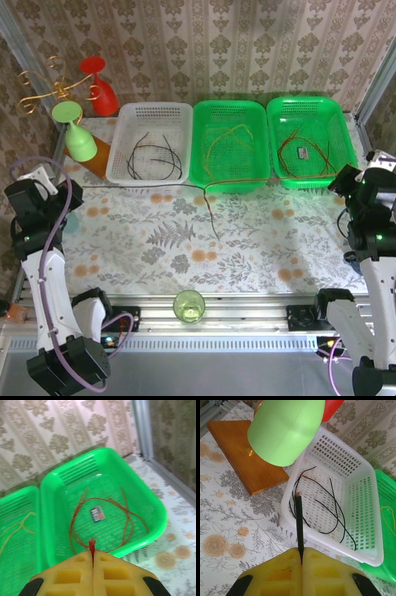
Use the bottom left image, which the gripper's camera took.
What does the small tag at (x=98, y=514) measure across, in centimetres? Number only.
4
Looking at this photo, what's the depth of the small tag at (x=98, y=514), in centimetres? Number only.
48
